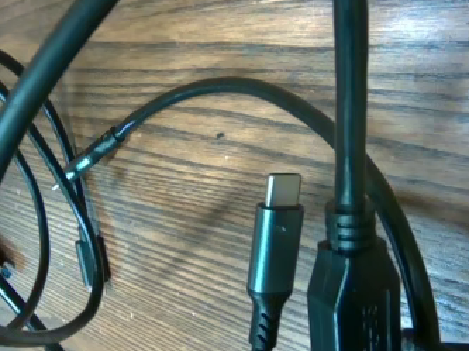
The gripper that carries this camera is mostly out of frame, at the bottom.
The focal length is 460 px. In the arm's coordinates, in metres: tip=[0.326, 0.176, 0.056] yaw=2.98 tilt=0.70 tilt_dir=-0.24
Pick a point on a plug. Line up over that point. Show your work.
Plug: at (354, 282)
Going straight down, the gripper lands at: (307, 235)
Gap right in the image ~ 0.029 m
Gap up in the image ~ 0.021 m (measured parallel to the ground, though from here the point appears below the landing spot)
Image right, in the arm's axes = (cos(yaw), sin(yaw)) = (cos(2.98), sin(2.98)) = (-0.987, 0.161)
Image up, in the arm's axes = (-sin(yaw), cos(yaw)) = (-0.161, -0.987)
Move = gap right * image right + gap up * image up = 0.029 * (-0.987, 0.161) + 0.021 * (-0.161, -0.987) = (-0.032, -0.016) m
Goal = tip + move = (0.326, 0.176) + (-0.032, -0.016) = (0.294, 0.160) m
Distance to move = sqrt((-0.032)**2 + (-0.016)**2) = 0.036 m
Lined up already (within 0.02 m)? 0.036 >= 0.02, so no
